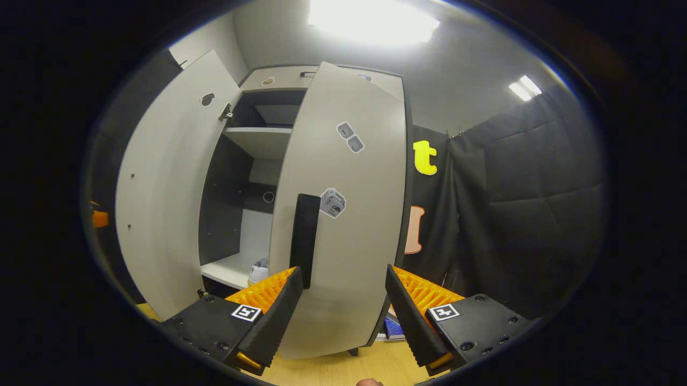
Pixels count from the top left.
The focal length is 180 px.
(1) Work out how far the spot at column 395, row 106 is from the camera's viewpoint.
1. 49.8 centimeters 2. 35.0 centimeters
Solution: 2
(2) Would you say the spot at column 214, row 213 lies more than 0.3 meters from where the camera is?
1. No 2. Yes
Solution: 2
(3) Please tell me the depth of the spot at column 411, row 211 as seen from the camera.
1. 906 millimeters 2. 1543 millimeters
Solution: 1
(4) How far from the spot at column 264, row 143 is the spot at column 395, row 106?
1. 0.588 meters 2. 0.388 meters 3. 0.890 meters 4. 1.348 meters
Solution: 2
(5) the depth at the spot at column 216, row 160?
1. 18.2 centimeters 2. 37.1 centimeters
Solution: 2
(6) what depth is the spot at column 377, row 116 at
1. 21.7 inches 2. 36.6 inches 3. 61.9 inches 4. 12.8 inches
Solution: 4
